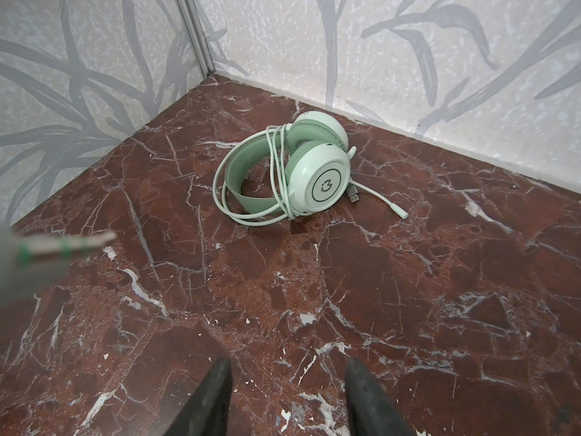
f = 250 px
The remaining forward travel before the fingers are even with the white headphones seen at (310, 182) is 0.266 metres.
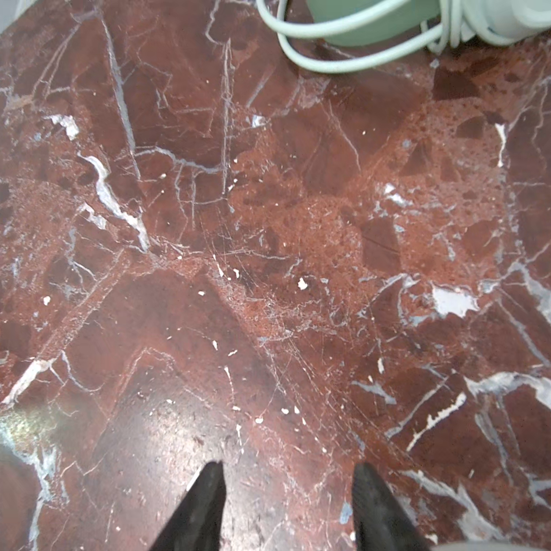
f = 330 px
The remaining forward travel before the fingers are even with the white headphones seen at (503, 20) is 0.150 metres.
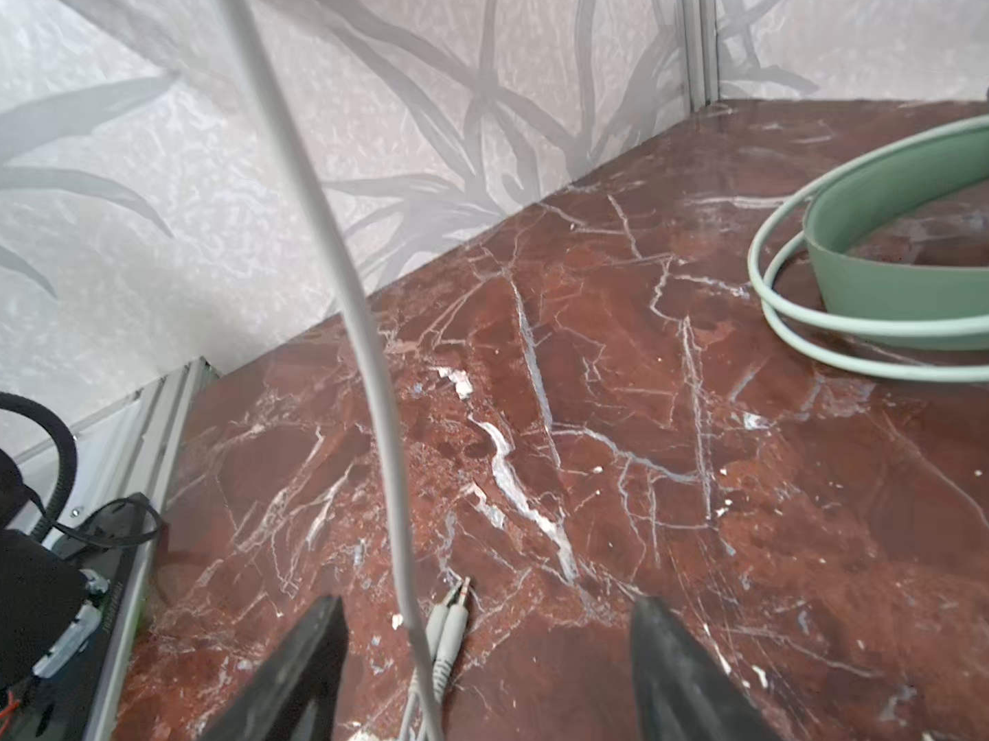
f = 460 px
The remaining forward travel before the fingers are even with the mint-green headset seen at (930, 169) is 0.215 metres.
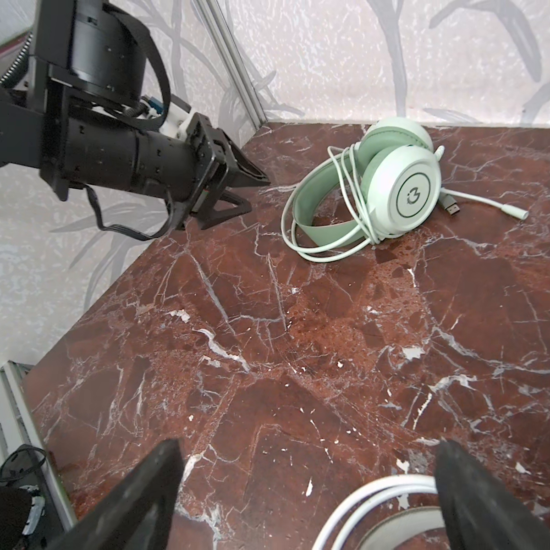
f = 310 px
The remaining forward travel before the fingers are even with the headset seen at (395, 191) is 0.296 metres.
